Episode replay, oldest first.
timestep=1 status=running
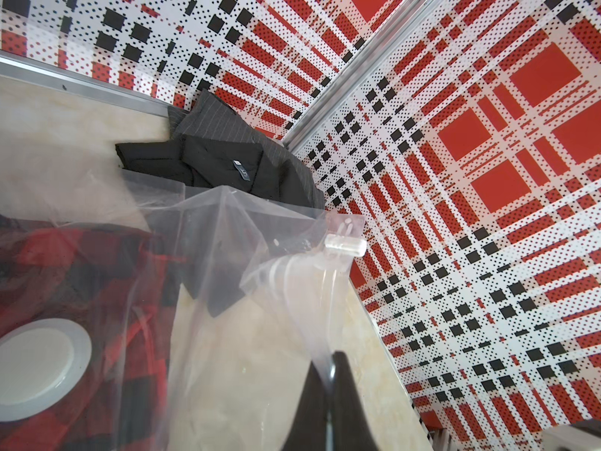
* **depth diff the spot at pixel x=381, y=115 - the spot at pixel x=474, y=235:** 0.095 m
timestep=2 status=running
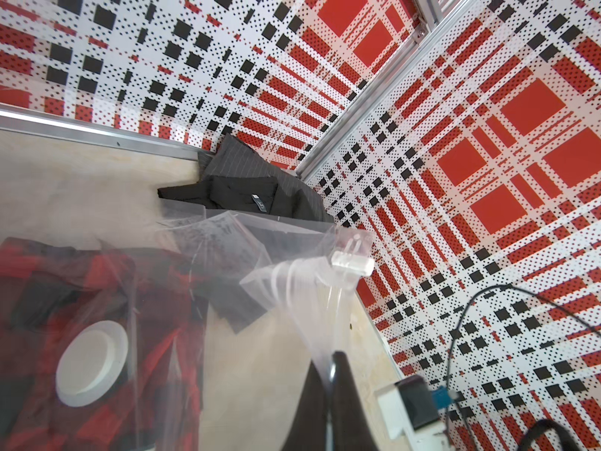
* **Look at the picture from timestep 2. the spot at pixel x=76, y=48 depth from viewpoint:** 0.353 m
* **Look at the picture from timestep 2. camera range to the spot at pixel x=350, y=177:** 0.675 m
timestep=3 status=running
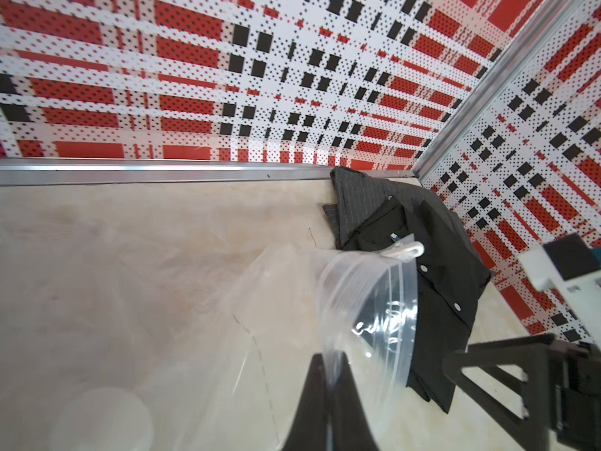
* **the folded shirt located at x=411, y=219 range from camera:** 0.453 m
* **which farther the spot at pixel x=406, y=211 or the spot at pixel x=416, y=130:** The spot at pixel x=416, y=130
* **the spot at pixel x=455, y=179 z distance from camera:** 0.601 m
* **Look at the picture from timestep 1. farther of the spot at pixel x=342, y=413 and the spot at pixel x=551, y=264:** The spot at pixel x=551, y=264
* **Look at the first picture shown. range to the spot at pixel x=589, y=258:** 0.364 m
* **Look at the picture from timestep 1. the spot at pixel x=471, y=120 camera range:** 0.451 m
